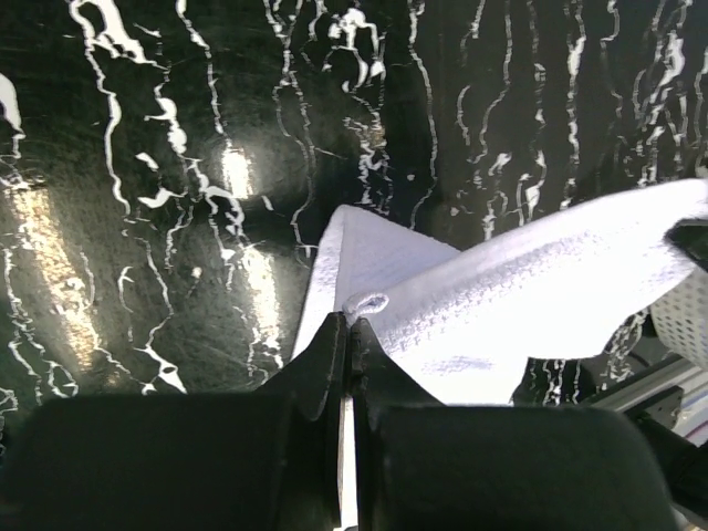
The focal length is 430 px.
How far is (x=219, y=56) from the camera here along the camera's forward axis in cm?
22.9

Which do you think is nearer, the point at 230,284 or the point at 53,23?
the point at 53,23

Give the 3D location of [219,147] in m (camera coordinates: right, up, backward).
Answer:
(-0.077, 0.069, -0.242)

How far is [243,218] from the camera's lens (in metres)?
0.260

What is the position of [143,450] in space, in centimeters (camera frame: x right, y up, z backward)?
(-1.6, -1.3, -3.2)

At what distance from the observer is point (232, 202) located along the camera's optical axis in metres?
0.255

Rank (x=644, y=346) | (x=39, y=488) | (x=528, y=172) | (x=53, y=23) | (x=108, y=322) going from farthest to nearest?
(x=644, y=346), (x=528, y=172), (x=108, y=322), (x=53, y=23), (x=39, y=488)

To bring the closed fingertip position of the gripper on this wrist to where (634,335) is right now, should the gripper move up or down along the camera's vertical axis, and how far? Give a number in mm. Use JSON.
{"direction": "down", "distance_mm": 57}

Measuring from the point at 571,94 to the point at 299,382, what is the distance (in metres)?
0.355

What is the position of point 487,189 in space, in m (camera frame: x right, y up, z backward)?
(0.102, 0.062, -0.334)

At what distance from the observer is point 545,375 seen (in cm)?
44.2

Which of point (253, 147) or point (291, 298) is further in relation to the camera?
point (291, 298)

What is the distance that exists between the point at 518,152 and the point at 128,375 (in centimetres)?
31.7

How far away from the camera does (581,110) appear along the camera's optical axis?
1.155 feet

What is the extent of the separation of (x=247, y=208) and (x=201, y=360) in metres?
0.102

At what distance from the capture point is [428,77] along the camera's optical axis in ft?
0.934

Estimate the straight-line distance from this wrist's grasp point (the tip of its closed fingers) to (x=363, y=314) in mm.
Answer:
8

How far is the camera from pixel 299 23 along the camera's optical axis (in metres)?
0.241

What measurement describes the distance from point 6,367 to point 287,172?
18.7 centimetres

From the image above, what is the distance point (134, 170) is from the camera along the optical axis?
22.8cm

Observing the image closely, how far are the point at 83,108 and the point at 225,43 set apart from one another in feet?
0.258

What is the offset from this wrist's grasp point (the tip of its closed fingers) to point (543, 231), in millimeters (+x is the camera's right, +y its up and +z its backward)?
(89, 37, -49)

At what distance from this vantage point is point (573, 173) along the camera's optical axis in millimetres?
370

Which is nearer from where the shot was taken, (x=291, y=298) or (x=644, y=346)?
(x=291, y=298)

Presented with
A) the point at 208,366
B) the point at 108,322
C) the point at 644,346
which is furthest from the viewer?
the point at 644,346

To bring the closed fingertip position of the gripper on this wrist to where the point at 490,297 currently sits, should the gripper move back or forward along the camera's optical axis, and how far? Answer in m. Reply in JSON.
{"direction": "forward", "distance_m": 0.031}

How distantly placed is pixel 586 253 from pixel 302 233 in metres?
0.164
